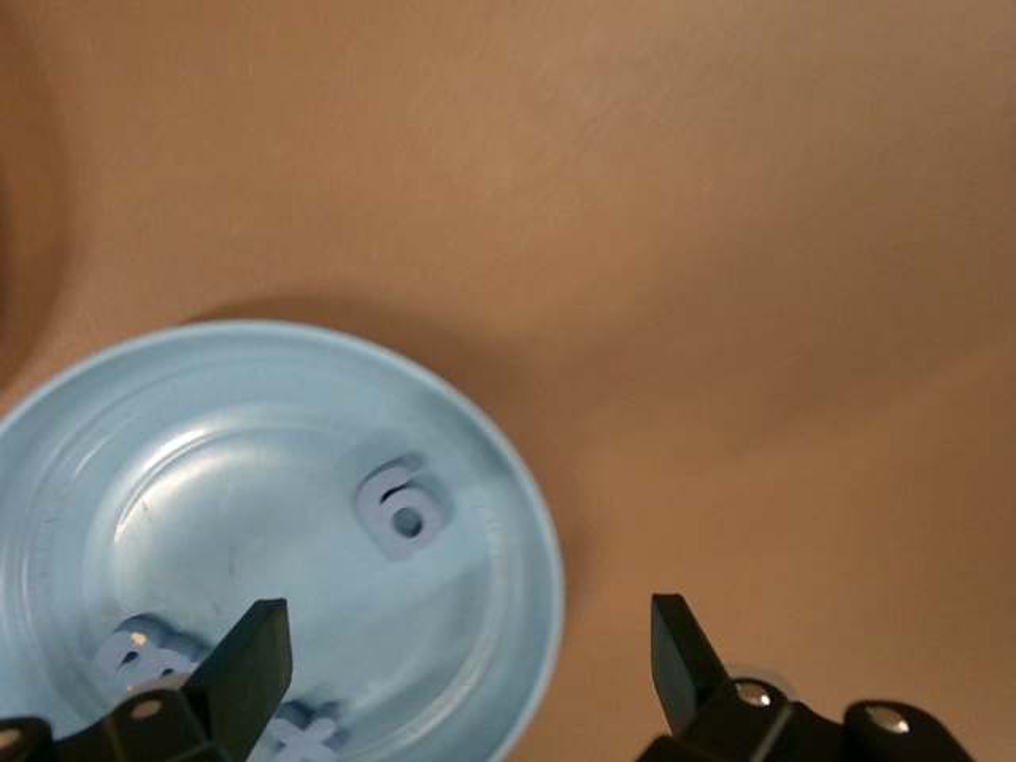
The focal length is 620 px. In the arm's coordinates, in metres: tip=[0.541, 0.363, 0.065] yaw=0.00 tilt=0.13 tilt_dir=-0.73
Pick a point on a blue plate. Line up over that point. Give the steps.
Blue plate: pixel (532, 538)
Where the gripper would land: (463, 514)
Offset right in the picture ≈ 0.023 m
Offset up in the picture ≈ -0.004 m
Picture right, in the arm's axes = (cos(yaw), sin(yaw)) = (cos(0.00), sin(0.00)) = (1.000, 0.000)
Picture up, in the arm's axes = (-sin(yaw), cos(yaw)) = (0.000, 1.000)
Move = offset right · picture right + offset up · picture up = 0.023 · (1.000, 0.000) + (-0.004) · (0.000, 1.000) = (0.023, -0.004) m
New position = tip + move = (0.541, 0.363) + (0.023, -0.004) = (0.564, 0.359) m
Length of the move = √(0.023² + (-0.004)²) = 0.023 m
Lined up to begin with (within 0.02 m)? 0.023 ≥ 0.02, so no
